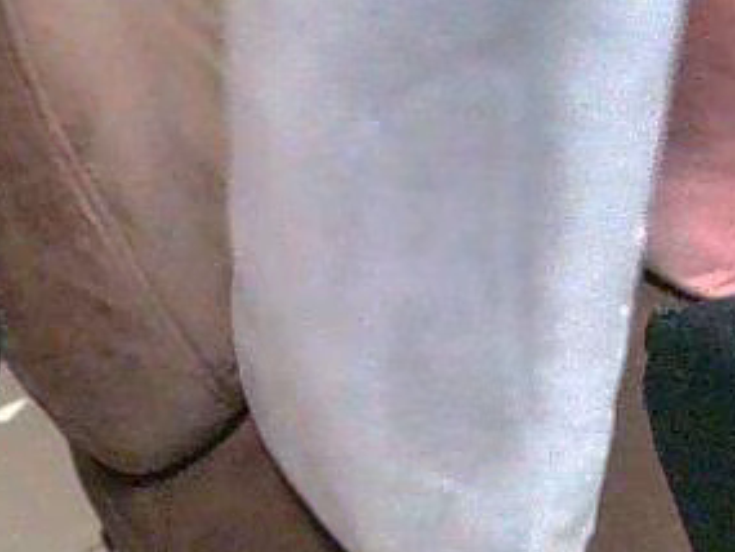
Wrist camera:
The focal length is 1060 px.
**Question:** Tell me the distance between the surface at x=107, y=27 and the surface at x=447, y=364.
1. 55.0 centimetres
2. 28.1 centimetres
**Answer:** 2

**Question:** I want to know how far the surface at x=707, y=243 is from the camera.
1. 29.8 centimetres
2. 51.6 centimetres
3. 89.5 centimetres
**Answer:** 2

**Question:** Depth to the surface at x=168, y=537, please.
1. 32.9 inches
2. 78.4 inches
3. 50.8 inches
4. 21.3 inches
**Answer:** 4

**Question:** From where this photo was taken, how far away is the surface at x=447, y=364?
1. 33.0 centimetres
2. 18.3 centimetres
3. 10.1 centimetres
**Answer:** 1

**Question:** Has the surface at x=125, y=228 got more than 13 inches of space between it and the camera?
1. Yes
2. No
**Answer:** 1

